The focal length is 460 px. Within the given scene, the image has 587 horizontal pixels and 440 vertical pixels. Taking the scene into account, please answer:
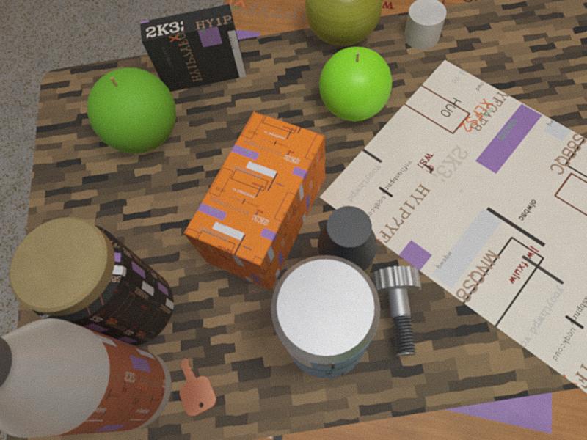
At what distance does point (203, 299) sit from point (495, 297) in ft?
0.826

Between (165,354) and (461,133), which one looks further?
(461,133)

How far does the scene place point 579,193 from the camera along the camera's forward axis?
16.58 inches

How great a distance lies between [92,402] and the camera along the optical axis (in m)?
0.257

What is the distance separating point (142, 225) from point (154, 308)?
0.355ft

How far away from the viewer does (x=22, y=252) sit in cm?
28.8

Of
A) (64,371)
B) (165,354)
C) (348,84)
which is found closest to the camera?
(64,371)

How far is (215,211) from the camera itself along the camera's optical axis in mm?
357

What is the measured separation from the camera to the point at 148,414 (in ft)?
1.139

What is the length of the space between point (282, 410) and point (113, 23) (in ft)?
5.474

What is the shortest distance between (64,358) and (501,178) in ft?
1.268

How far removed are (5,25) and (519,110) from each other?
1.868 metres

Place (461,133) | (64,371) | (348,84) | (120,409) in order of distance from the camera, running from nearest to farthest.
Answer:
(64,371)
(120,409)
(348,84)
(461,133)

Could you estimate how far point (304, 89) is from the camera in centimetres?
48.9

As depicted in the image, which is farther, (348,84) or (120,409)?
(348,84)

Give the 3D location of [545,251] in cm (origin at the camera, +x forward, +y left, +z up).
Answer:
(40.2, -22.1, -2.8)

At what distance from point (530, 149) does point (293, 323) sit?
31.4 cm

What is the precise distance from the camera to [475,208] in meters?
0.422

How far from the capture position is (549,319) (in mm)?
379

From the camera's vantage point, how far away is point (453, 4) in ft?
1.716

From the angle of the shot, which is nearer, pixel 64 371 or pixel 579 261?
pixel 64 371

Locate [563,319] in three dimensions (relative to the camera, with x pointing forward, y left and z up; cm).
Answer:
(37.9, -22.3, -8.2)

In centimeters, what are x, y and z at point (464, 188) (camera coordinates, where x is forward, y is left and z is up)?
(43.1, -16.0, 2.9)
